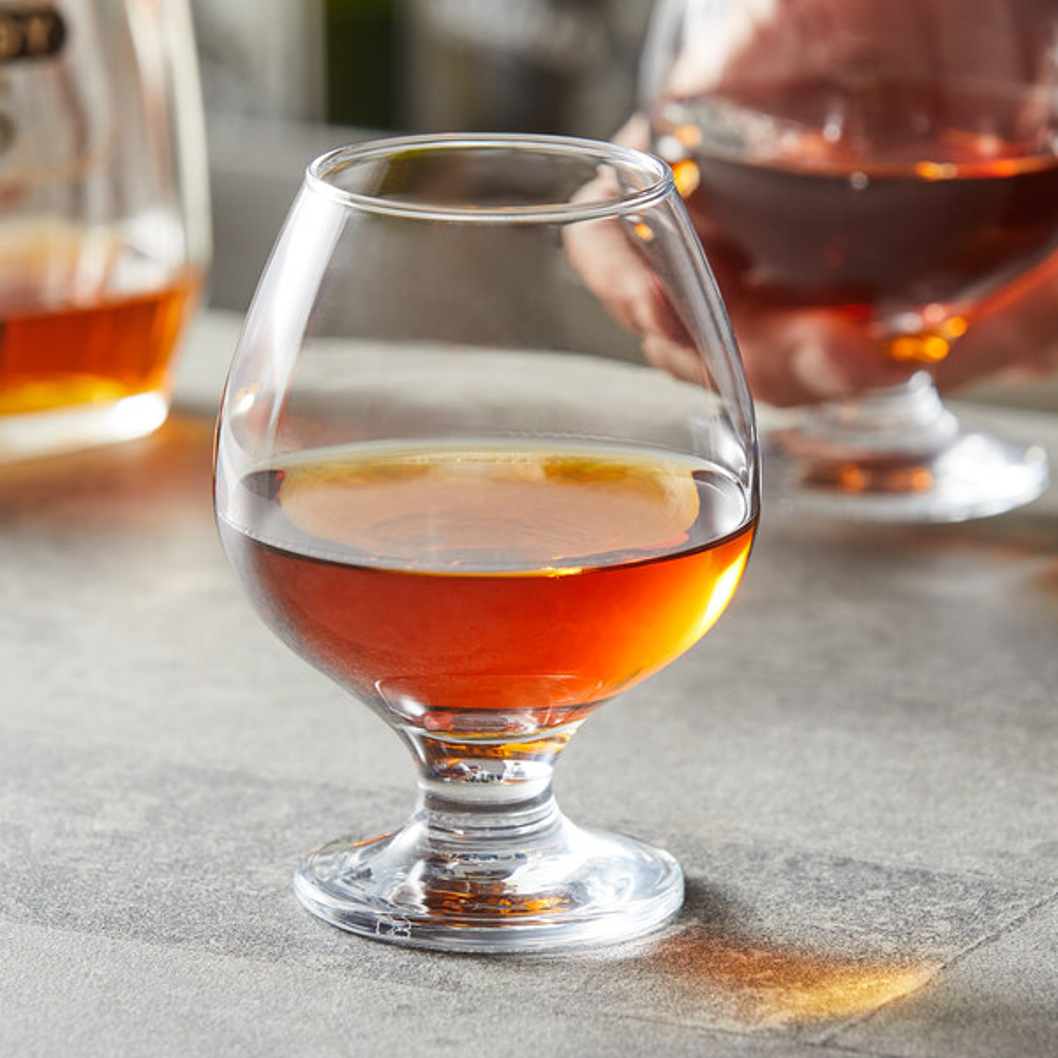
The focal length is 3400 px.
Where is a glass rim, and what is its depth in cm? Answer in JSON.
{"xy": [496, 214], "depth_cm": 53.1}
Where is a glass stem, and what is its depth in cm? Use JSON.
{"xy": [487, 789], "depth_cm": 56.6}
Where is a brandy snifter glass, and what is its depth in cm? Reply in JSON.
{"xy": [485, 503], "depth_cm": 55.8}
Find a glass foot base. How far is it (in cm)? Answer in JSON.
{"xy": [492, 889], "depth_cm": 55.9}
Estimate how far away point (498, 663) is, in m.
0.54
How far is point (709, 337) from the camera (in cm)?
55.3
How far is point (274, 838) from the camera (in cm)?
59.0
